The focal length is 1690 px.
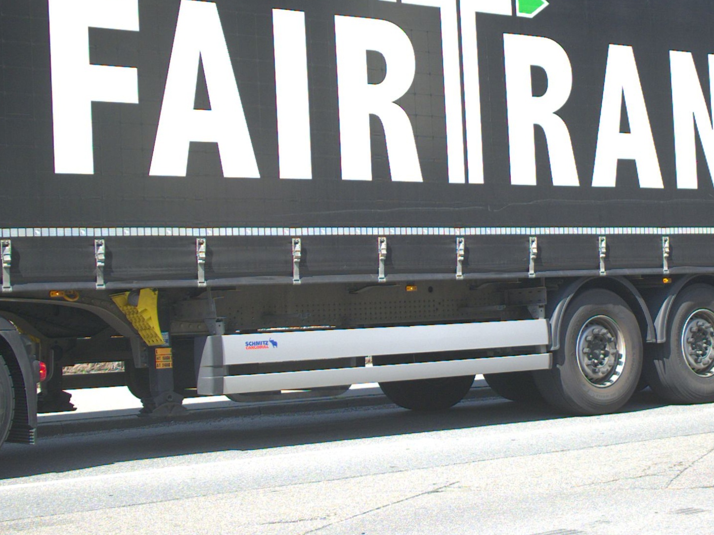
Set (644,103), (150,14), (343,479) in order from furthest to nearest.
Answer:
1. (644,103)
2. (150,14)
3. (343,479)

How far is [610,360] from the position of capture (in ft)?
46.0

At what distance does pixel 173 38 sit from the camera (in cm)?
1121

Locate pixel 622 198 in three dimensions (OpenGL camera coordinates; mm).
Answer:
(2208, 568, -14059)

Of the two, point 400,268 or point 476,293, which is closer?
point 400,268

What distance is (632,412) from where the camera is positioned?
14.4 meters

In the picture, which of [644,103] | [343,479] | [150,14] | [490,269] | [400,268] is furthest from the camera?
[644,103]

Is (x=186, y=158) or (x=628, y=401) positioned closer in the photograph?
(x=186, y=158)

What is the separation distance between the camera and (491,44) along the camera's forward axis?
43.5 feet

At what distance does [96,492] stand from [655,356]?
19.9 feet

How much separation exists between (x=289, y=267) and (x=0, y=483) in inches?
96.6

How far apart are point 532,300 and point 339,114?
8.36 feet

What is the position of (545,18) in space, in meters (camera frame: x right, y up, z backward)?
(1.50, 1.98, -13.50)

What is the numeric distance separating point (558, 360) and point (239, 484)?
4095 mm

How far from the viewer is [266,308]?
12391mm

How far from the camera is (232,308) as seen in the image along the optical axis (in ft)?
40.1

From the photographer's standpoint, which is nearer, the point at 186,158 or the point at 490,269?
the point at 186,158

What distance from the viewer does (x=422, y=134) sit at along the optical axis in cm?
1267

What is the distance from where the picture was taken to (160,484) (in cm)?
1027

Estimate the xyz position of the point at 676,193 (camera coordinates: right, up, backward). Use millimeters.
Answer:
(2719, 628, -14375)

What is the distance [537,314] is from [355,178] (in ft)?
7.61

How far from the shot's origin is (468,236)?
507 inches

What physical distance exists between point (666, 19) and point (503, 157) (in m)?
2.26
